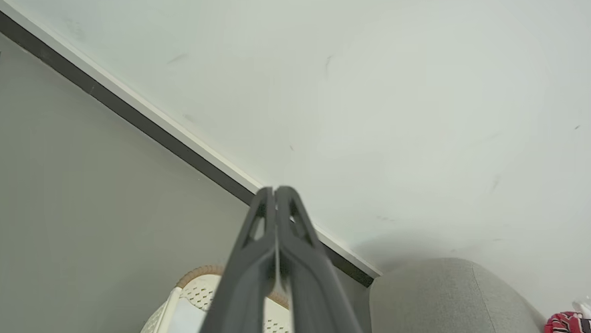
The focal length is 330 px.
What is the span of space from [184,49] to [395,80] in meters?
0.379

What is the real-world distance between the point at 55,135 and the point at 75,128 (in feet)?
0.137

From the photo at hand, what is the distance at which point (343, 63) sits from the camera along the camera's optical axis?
0.576 meters

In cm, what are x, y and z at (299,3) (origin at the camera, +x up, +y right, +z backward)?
(25.9, 0.5, -52.4)

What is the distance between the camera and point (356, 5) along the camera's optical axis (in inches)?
20.50

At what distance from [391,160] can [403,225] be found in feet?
0.645

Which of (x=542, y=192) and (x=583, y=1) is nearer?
(x=583, y=1)

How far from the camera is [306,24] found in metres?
0.542

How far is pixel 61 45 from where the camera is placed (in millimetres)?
576

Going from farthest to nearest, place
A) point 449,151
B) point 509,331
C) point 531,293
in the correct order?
point 531,293, point 449,151, point 509,331

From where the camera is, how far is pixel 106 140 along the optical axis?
610mm

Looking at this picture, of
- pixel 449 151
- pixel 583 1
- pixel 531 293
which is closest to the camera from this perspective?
pixel 583 1

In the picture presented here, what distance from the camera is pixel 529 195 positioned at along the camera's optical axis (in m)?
0.714

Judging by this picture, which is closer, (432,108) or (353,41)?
(353,41)

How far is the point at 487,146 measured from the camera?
2.141 feet

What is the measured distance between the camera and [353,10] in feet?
1.724

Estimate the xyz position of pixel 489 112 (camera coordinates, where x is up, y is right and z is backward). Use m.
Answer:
(0.097, 0.347, -0.611)

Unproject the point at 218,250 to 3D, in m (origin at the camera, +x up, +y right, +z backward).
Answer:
(-0.171, -0.158, -0.654)

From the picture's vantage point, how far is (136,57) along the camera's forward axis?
594 millimetres

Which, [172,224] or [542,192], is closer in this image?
[172,224]

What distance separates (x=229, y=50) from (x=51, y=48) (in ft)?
1.132

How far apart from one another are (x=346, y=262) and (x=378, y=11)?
2.029 ft

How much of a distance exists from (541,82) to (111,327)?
0.784 meters
